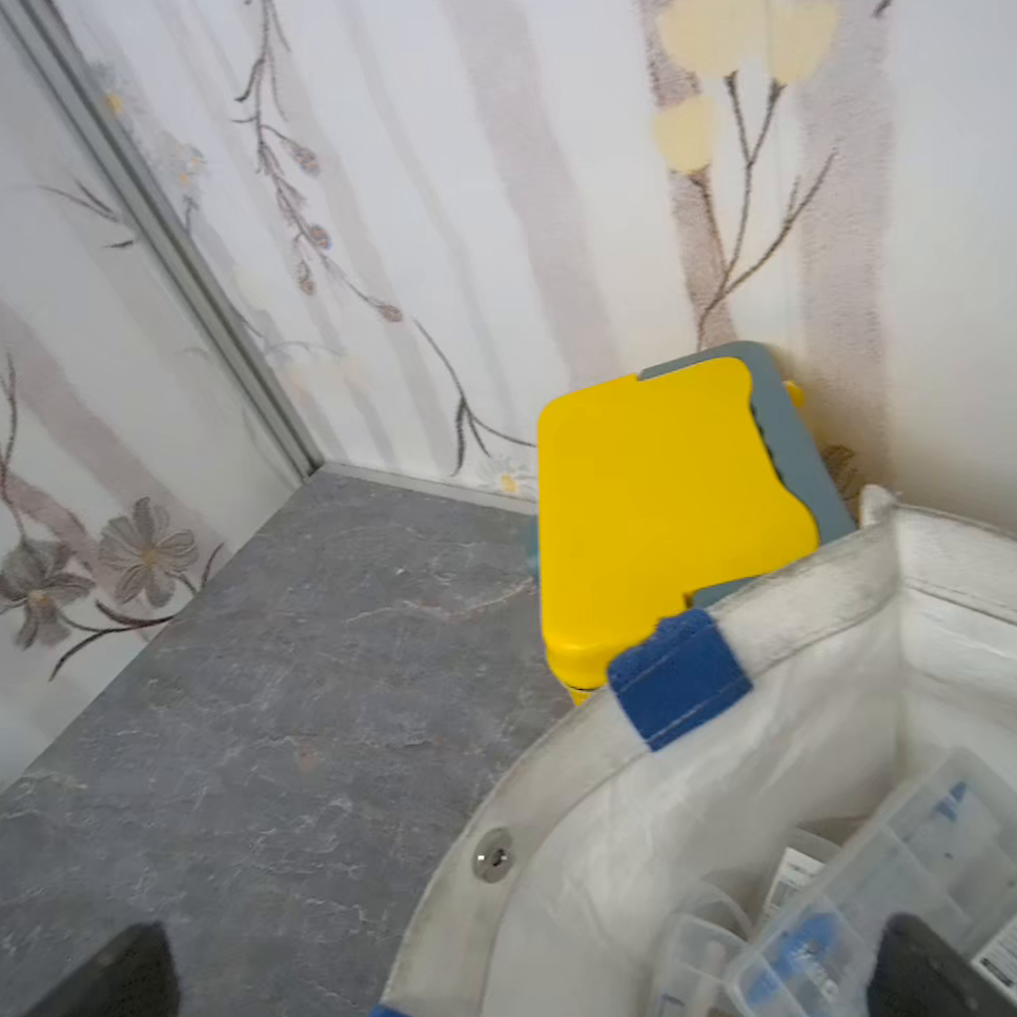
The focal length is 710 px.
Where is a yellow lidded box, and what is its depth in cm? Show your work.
Position in the image: (663, 499)
Edge pixels: (539, 569), (800, 404)
Span in pixels = sqrt((800 - 539)^2 + (569 - 404)^2) = 309 px
True span: about 17.0 cm
Distance = focal length * true span / span in pixels = 710 * 17.0 / 309 = 39.1 cm
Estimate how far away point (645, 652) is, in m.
0.220
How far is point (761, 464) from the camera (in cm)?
37.9
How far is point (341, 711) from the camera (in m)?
0.585
